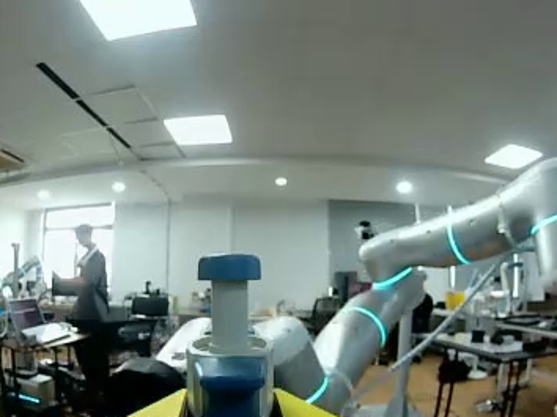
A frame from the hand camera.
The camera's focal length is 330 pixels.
Estimate the distance from the camera to the spot at pixel (x=118, y=154). Give it in metres.
Answer: roughly 3.64 metres
Estimate the distance from the camera to the spot at pixel (x=408, y=128). Give it in metres.
Answer: roughly 3.25 metres
Estimate the distance from the camera to the spot at pixel (x=203, y=90). Give it in metres.
Answer: roughly 2.58 metres
Estimate the distance from the camera to the spot at pixel (x=103, y=197). Give it in metres.
Answer: roughly 5.00 metres
Estimate the distance from the camera to the spot at pixel (x=55, y=173). Give it in metres.
Answer: roughly 3.74 metres
